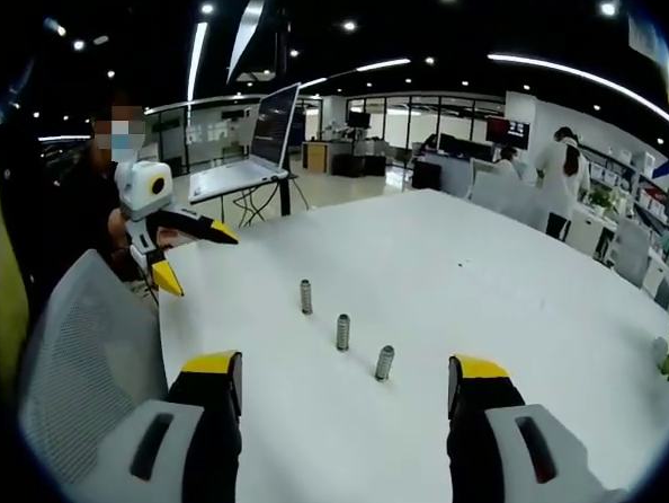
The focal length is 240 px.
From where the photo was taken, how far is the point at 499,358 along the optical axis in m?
0.263

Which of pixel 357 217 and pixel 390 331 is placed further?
pixel 357 217

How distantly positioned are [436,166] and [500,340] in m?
4.299

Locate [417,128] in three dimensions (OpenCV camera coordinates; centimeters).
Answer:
(203.5, -307.7, 512.0)

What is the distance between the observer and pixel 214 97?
4.356 m

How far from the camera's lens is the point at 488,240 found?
2.028 ft

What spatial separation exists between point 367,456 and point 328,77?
6209 millimetres

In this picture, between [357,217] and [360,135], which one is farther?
[360,135]

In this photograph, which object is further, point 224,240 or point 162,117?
point 162,117

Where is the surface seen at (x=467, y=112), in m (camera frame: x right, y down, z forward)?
(3.196, -3.389, 4.397)

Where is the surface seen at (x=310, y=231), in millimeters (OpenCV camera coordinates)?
(-65, -53, 636)

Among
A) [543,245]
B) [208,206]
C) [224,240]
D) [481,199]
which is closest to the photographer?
[224,240]

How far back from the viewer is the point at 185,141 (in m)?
4.489

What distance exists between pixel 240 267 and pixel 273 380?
0.919 feet

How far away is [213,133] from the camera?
4.688 metres

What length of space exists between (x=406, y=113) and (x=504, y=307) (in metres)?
6.107

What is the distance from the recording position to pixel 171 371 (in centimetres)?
24.0

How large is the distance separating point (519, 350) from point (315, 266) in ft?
1.349

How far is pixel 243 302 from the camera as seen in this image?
38.0 cm

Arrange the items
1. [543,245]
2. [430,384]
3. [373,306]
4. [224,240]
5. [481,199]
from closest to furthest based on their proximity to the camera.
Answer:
[430,384]
[224,240]
[373,306]
[543,245]
[481,199]

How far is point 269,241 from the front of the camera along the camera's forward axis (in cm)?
58.0

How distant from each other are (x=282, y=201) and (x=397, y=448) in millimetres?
804

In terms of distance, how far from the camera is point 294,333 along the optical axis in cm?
32.6
